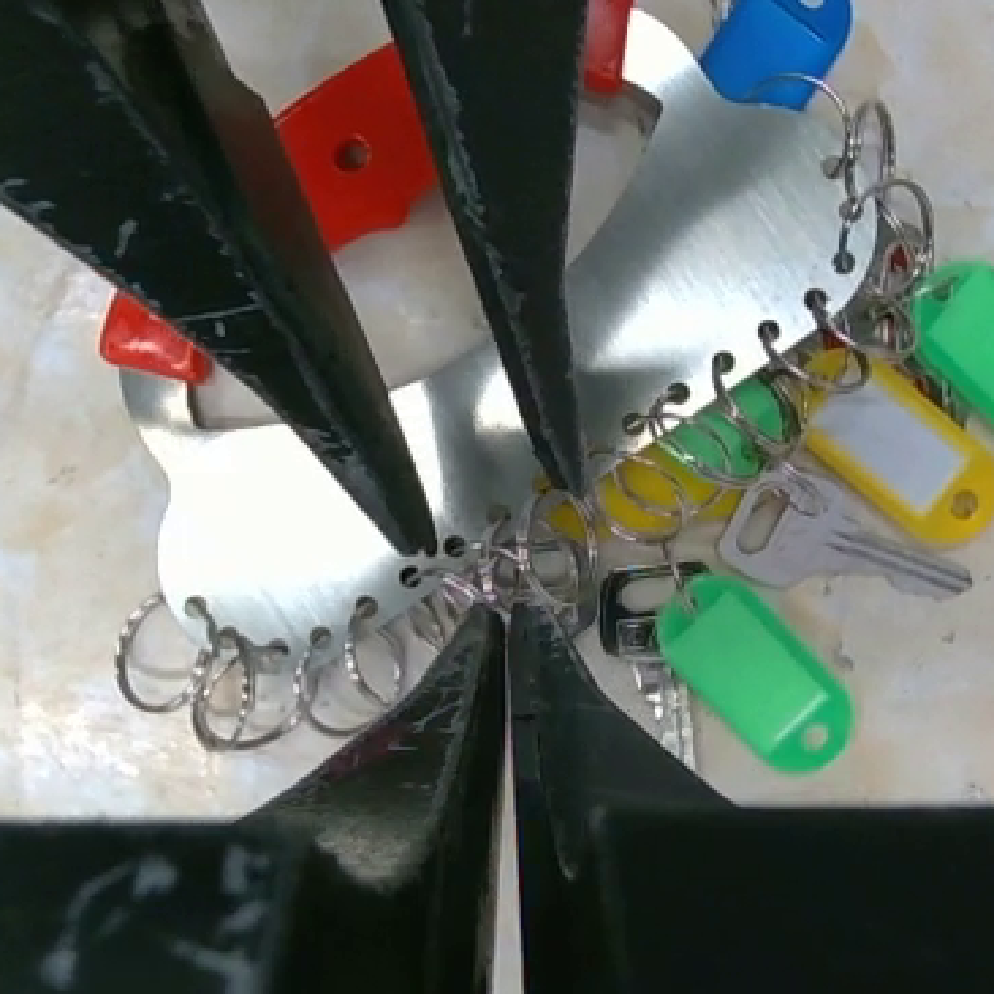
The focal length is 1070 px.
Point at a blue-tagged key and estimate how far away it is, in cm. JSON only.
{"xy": [791, 23], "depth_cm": 19.0}
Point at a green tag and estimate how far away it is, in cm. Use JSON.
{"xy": [731, 647], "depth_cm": 20.9}
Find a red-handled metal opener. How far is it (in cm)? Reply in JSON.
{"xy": [351, 134], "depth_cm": 19.1}
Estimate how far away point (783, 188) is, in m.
0.19
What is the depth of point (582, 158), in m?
0.20
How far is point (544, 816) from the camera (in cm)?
7.6
